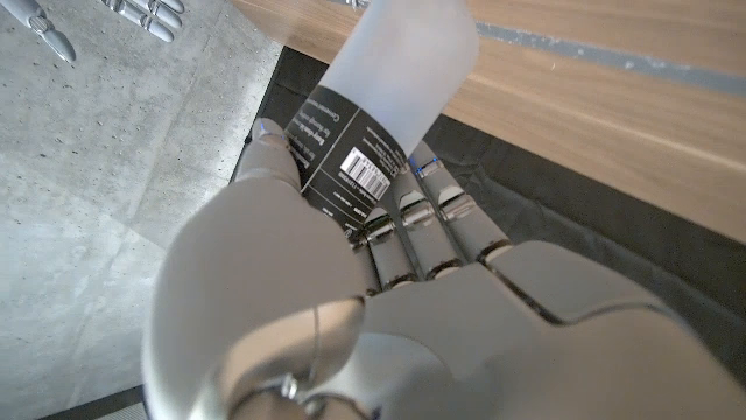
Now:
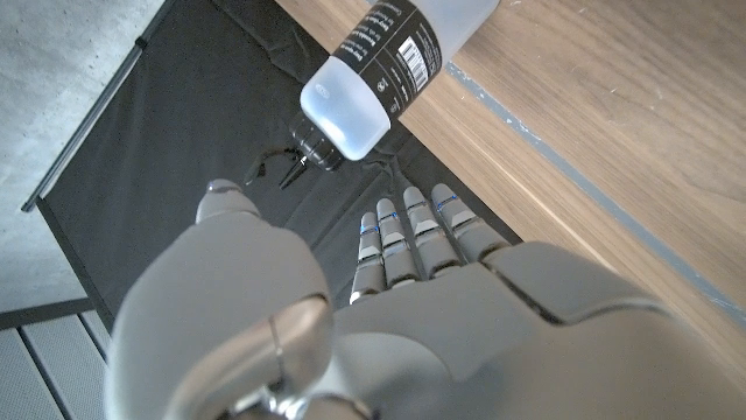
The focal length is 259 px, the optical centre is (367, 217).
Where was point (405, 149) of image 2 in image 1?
[489, 153]
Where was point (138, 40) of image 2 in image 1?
[246, 139]
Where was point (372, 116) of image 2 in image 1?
moved
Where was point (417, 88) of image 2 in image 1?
moved
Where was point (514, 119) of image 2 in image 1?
[638, 58]
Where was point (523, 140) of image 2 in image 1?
[660, 79]
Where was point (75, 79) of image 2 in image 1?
[211, 182]
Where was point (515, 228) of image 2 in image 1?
[671, 205]
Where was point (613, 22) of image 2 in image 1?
out of view
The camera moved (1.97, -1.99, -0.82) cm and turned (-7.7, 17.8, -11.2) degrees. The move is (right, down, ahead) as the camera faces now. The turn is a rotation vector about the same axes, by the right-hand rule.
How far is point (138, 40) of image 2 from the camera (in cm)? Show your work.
Match in image 1: (246, 139)
Lens distortion: small, but non-square pixels can throw off triangulation
Depth by eye ≈ 77.8 cm
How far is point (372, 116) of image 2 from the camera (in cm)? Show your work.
Match in image 1: it moved, so can't triangulate
Depth by eye ≈ 16.7 cm
